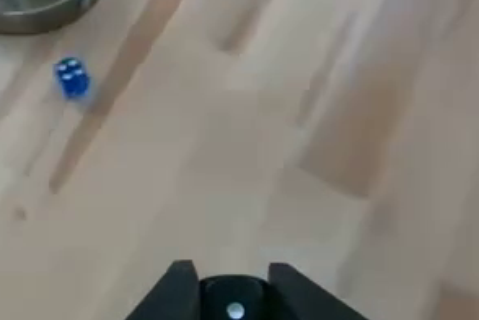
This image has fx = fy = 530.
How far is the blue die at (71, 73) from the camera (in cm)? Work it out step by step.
Real size ≈ 1.9 cm
Opposite edges: (65, 59), (81, 97)
Apparent size = sqrt((81 - 65)^2 + (97 - 59)^2) = 41 px
Distance = focal length * real size / apparent size = 530 * 1.9 / 41 = 24.6 cm
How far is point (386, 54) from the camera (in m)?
0.284
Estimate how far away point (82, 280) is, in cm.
23.4
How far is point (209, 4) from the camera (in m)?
0.287
